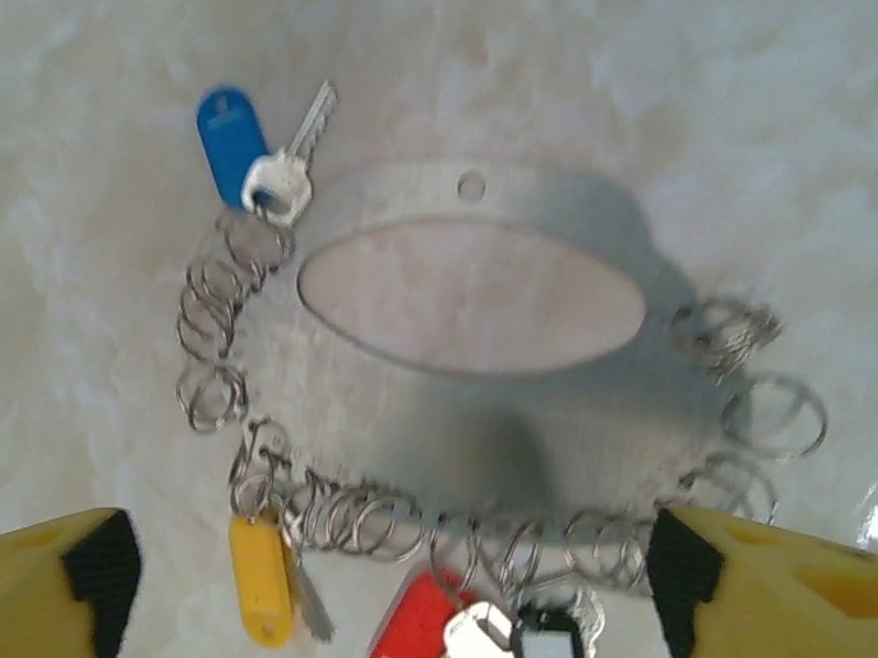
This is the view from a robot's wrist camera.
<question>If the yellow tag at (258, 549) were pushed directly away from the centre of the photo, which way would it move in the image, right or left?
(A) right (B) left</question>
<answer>B</answer>
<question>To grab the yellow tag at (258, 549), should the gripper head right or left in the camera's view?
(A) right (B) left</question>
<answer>B</answer>
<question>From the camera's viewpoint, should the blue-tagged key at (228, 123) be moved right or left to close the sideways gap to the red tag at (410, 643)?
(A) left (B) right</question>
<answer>B</answer>
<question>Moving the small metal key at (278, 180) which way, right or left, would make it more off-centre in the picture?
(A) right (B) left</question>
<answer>B</answer>
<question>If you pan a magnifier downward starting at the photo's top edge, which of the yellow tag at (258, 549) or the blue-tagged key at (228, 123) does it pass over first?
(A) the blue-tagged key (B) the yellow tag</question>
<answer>A</answer>
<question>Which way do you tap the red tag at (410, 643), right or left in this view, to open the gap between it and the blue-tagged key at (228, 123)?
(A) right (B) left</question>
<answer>A</answer>
